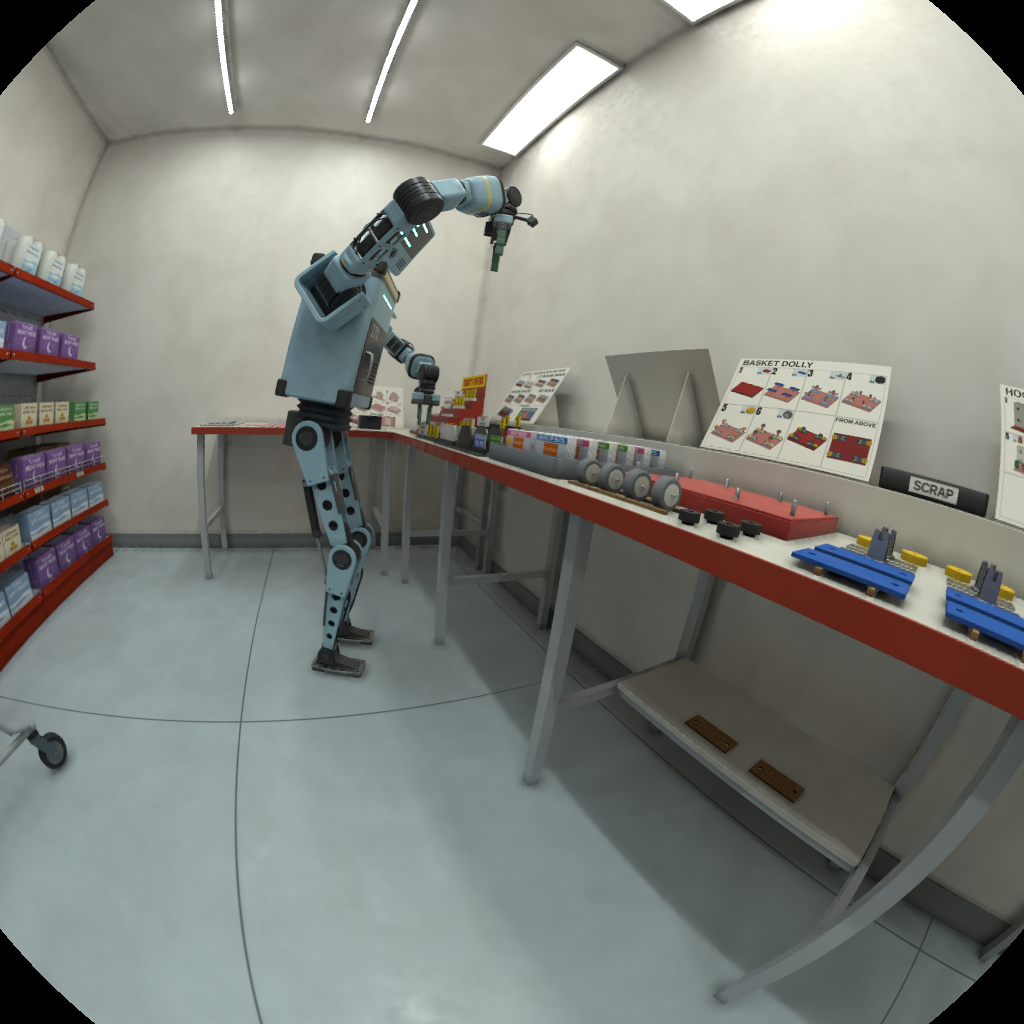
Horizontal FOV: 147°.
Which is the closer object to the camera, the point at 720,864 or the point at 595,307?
the point at 720,864

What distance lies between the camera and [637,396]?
3.949 ft

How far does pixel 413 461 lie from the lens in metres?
1.987

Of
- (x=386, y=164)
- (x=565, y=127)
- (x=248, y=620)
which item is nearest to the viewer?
(x=248, y=620)

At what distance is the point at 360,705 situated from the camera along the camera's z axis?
3.700 ft

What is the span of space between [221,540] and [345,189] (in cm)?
247.5

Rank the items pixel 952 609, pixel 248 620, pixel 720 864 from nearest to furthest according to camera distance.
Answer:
pixel 952 609
pixel 720 864
pixel 248 620

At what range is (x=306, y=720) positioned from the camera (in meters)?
0.998

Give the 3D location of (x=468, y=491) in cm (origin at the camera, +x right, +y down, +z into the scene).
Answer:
(-30.1, -14.2, 273.9)

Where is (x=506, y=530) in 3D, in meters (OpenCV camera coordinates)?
(-0.031, 0.104, 2.233)

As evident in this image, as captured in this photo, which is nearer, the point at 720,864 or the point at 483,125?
the point at 720,864

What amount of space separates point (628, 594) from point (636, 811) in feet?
2.496

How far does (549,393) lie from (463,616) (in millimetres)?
1095

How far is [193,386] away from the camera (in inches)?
71.92

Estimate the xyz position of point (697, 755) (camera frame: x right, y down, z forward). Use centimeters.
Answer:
(40.8, 53.6, 69.6)

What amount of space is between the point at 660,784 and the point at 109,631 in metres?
2.171

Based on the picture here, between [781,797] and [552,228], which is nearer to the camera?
[781,797]

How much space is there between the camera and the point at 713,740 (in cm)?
69.7

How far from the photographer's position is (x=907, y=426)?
54.8cm

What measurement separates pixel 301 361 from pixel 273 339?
4.836 feet

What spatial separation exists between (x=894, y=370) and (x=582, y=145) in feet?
6.348

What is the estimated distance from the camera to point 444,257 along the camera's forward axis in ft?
7.705

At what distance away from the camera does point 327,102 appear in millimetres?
1346
